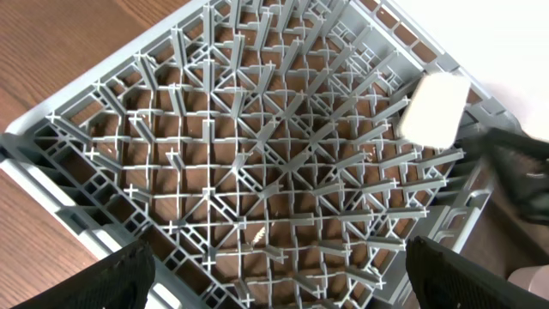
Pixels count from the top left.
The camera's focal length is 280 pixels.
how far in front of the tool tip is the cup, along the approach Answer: It's 291 millimeters.
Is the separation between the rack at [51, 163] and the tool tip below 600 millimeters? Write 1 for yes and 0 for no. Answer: 1
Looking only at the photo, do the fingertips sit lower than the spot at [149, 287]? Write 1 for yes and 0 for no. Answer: 0.
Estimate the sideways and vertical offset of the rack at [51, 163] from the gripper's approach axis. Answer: It's 272 millimeters left and 84 millimeters down.
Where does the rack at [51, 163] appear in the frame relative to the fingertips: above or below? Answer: The rack at [51, 163] appears above the fingertips in the frame.
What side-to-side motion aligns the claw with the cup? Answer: About 214 millimeters right.
